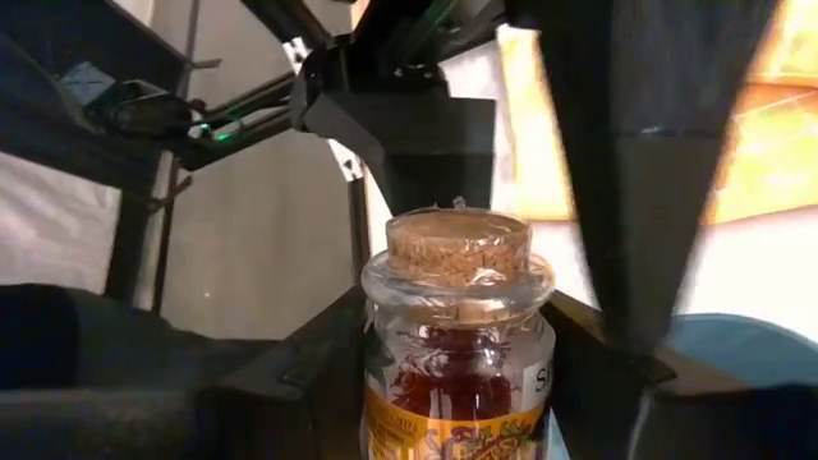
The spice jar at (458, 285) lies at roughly 7.6 centimetres from the camera.
